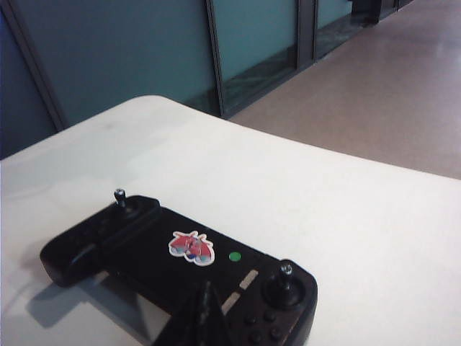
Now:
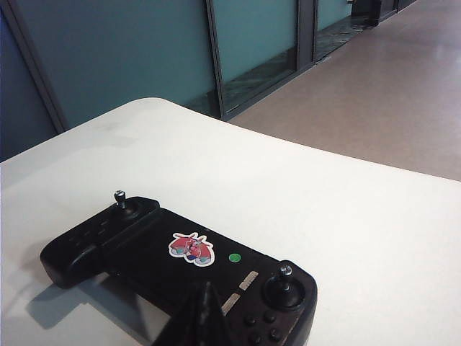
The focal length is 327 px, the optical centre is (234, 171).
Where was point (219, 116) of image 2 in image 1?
[219, 114]
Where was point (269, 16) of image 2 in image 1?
[269, 15]
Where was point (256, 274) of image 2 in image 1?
[256, 273]
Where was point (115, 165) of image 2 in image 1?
[115, 164]
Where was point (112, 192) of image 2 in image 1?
[112, 191]
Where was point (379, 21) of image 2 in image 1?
[380, 20]
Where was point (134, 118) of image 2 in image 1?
[134, 117]
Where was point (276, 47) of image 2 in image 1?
[276, 45]
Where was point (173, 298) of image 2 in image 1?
[174, 298]
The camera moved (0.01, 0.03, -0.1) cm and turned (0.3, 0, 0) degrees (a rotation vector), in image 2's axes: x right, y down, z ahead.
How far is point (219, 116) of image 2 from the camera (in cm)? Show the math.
Match in image 1: (219, 114)
Lens distortion: small
Corrected for the turn = (219, 114) rotated by (-0.3, 0, 0) degrees = (219, 116)
Shift in x = 219 - 219 = 0 px, too small to triangulate
Depth by eye ~ 212.8 cm
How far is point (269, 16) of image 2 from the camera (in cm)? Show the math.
Match in image 1: (269, 15)
Lens distortion: small
Corrected for the turn = (269, 15) rotated by (-0.3, 0, 0) degrees = (269, 17)
Shift in y = 17 - 16 = 1 px, too small to triangulate
Depth by eye ~ 219.2 cm
